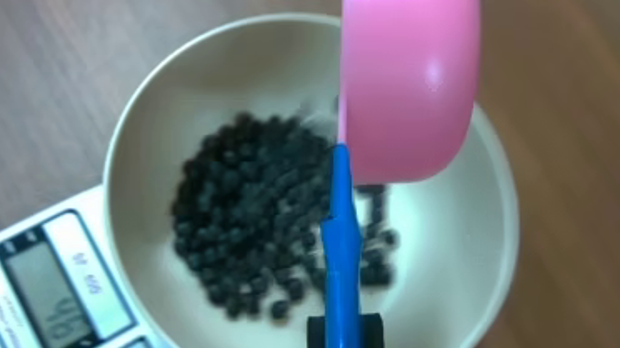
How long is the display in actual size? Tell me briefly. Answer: Probably 0.050 m.
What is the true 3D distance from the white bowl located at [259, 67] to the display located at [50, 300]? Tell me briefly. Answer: About 0.148 m, straight-line.
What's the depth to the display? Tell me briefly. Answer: Around 0.254 m.
